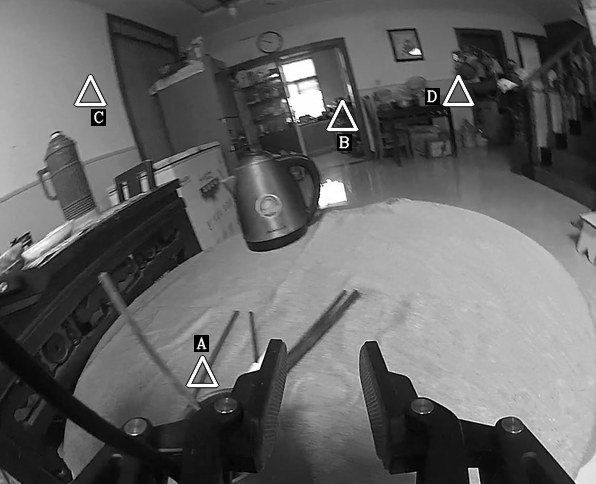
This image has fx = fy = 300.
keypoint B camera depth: 4.56 m.
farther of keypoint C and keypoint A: Keypoint C.
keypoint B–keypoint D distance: 1.97 m.
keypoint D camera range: 3.91 m.
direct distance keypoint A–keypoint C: 2.42 m.
